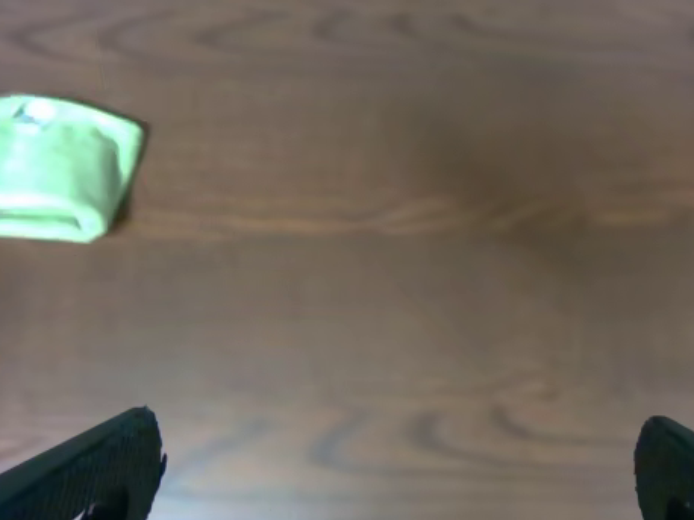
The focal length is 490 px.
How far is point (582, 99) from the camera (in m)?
0.58
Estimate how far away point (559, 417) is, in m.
0.47
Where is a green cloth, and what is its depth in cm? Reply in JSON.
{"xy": [40, 175], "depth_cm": 44.0}
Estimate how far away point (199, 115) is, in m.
0.53
